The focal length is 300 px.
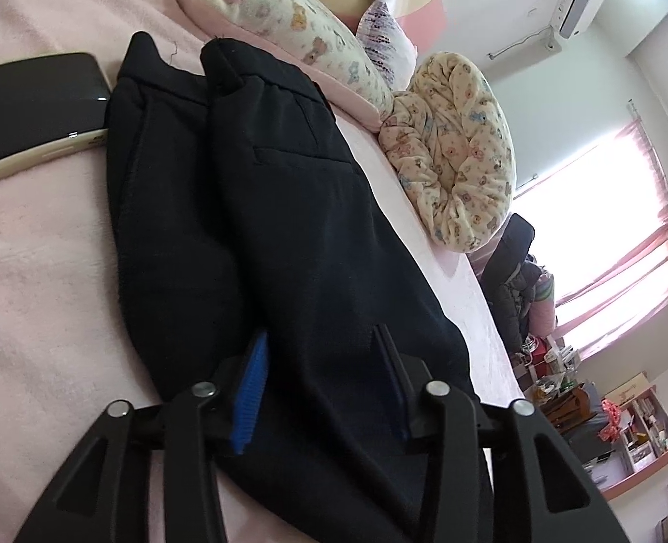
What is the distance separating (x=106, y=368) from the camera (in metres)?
0.07

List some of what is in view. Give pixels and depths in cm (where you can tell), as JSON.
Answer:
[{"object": "patterned pillow", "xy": [284, 17], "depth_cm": 23.4}, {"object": "rolled patterned blanket", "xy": [458, 148], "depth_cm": 65.0}, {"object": "pink bed", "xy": [33, 283]}]

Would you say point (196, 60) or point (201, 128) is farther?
point (196, 60)

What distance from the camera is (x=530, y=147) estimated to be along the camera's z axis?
1.95 meters

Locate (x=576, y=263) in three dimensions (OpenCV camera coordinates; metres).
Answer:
(2.036, -0.045, 1.880)

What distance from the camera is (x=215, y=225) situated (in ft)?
0.40

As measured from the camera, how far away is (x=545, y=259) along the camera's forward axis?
2021mm

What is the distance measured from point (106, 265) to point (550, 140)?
283.8cm

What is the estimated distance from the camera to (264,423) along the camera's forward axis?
4.10 inches

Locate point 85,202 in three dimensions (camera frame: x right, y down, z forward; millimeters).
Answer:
(-98, -26, 85)

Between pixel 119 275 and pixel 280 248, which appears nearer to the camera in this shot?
pixel 119 275

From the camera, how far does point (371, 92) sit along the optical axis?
497 millimetres

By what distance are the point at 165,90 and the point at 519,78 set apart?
2.85 m

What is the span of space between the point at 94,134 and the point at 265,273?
0.335 feet

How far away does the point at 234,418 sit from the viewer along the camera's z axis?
0.212 ft

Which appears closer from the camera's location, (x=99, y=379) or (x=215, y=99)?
(x=99, y=379)

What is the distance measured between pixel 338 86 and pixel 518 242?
1599 millimetres

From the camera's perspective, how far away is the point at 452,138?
0.66m
